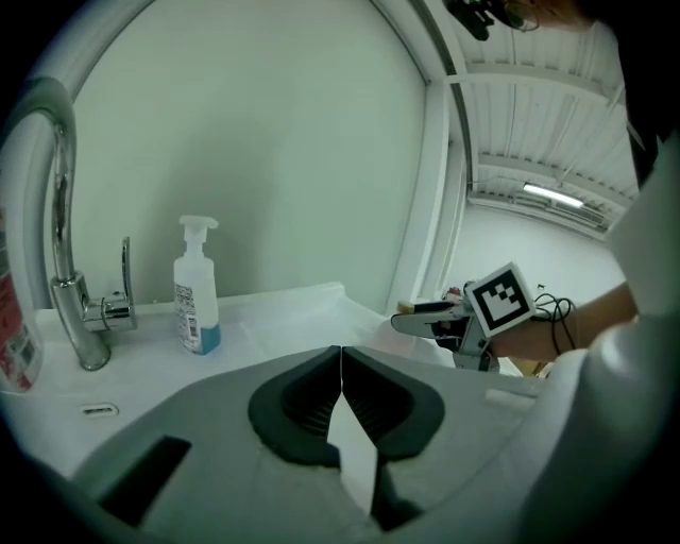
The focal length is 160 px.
Prompt: Which is at a greater distance from the camera, point (x=477, y=253) or point (x=226, y=352)?
Response: Point (x=477, y=253)

Prompt: Checking: how far is point (x=238, y=258) from my camera right now? Round it. Don't use digits.
Response: Thirty-six centimetres

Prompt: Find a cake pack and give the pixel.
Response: Can't see any cake pack

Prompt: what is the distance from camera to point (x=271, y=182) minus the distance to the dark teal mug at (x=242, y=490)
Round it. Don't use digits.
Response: Dark teal mug not visible

